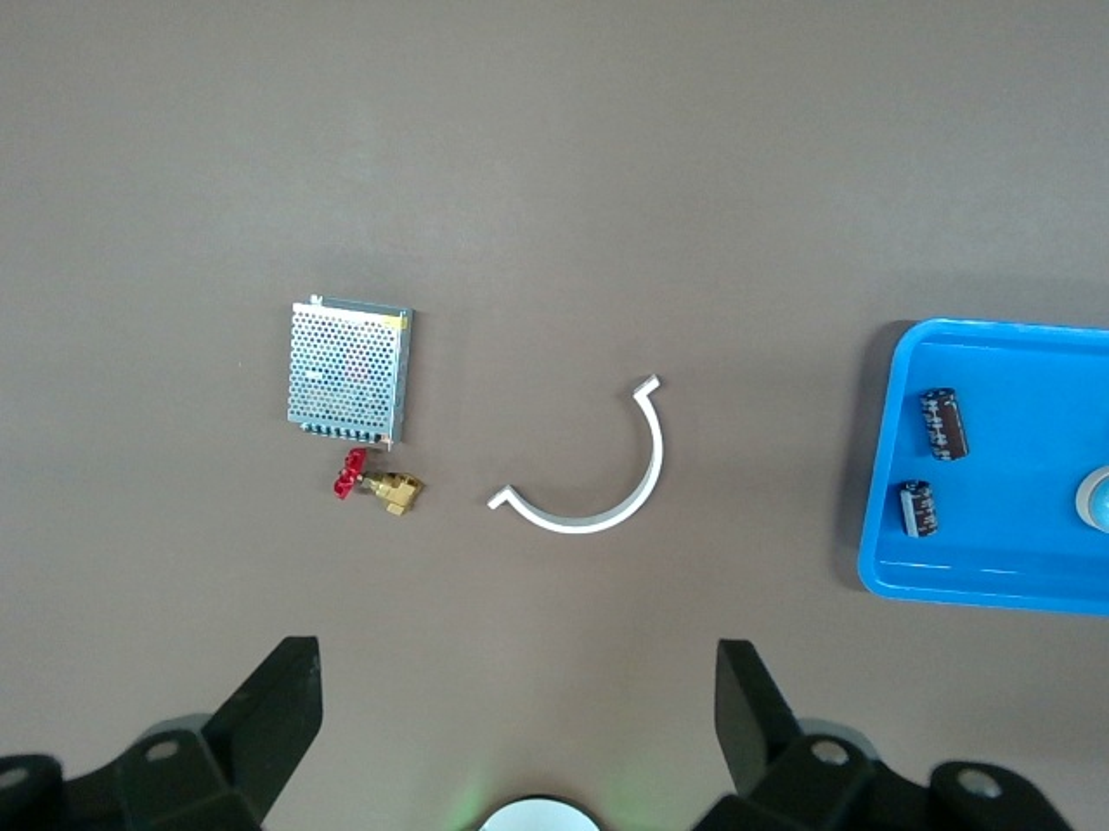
Question: Would swinging the camera right bring the short capacitor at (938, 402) closer to the middle of the image? Answer in JSON.
Answer: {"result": "yes"}

Question: Where would you grab the short capacitor, its left or right side, to pull it in toward the middle of the image? Answer in JSON.
Answer: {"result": "left"}

Question: Pulling the perforated metal box at (349, 362) toward the side edge of the photo it's farthest from: right or left? Answer in JSON.
Answer: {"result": "right"}

